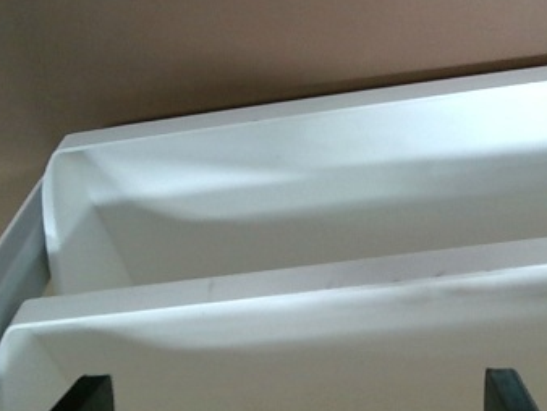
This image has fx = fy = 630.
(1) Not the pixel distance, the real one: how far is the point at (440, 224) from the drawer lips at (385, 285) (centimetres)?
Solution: 7.5 centimetres.
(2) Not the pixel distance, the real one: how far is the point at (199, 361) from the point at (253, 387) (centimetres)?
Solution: 2.0 centimetres.
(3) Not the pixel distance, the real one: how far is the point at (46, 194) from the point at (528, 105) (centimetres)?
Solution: 18.4 centimetres.
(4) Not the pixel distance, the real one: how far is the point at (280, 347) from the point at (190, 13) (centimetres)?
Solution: 12.3 centimetres.
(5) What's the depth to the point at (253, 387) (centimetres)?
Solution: 21.6 centimetres.
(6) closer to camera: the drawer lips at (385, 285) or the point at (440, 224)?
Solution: The drawer lips at (385, 285).
